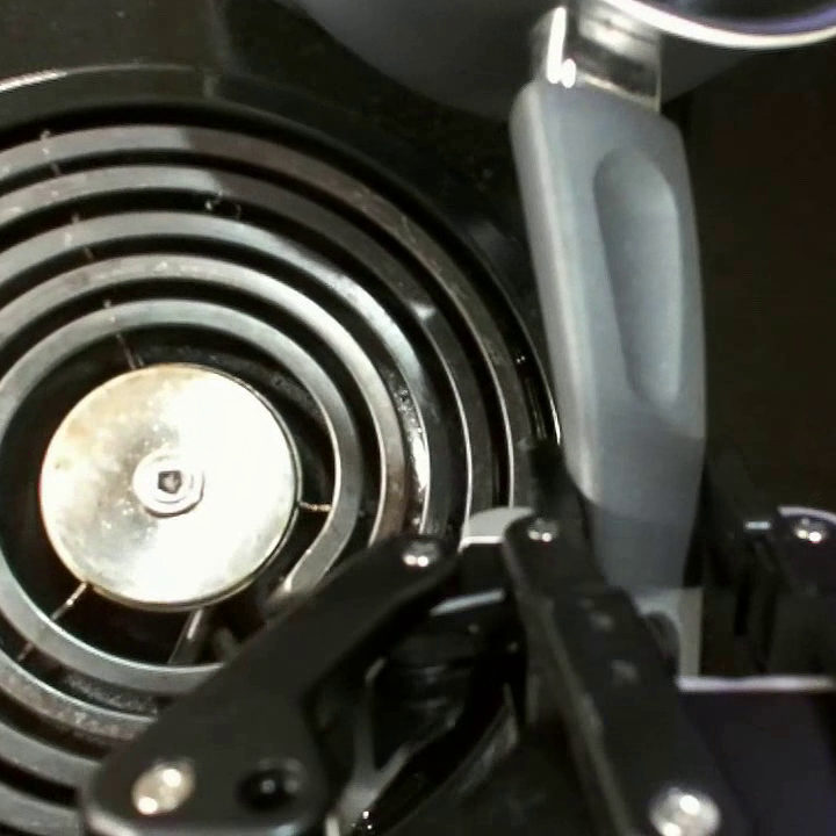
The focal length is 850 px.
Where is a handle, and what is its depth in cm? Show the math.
Location: (599, 152)
Edge pixels: (589, 87), (669, 586)
Span in pixels = √((669 - 589)² + (586 - 87)²) = 505 px
Actual span ≈ 9.4 cm
Distance = focal length × actual span / span in pixels = 850 × 9.4 / 505 = 15.8 cm
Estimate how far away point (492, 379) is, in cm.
23.7
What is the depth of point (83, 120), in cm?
22.9
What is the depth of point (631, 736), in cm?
7.6
